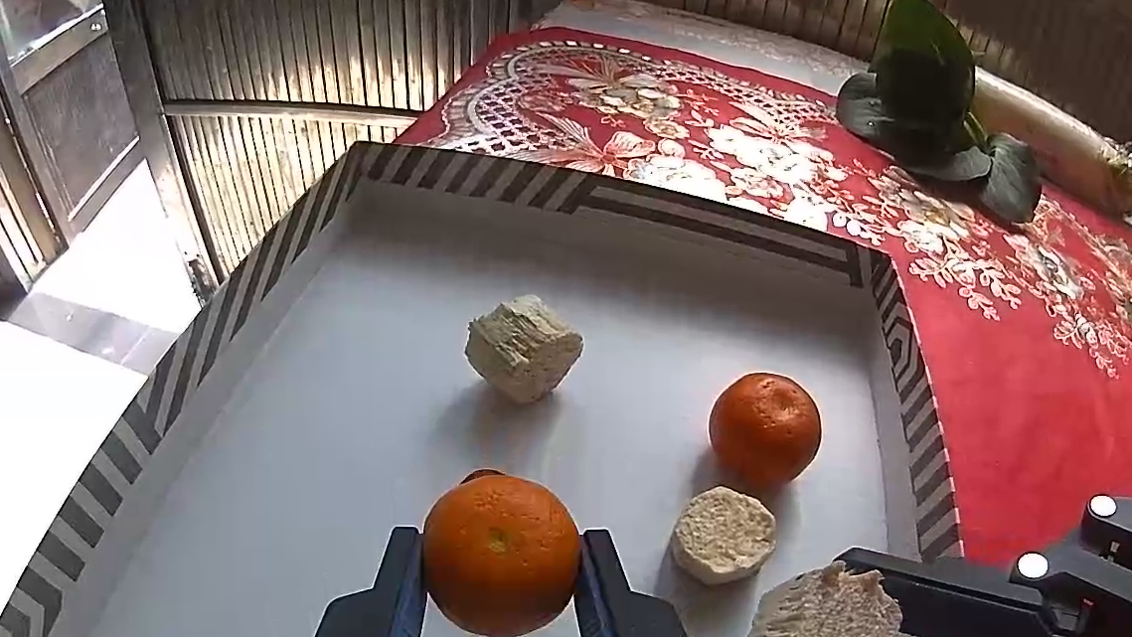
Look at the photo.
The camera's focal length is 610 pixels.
estimated width of the orange at (x=502, y=546): 29 mm
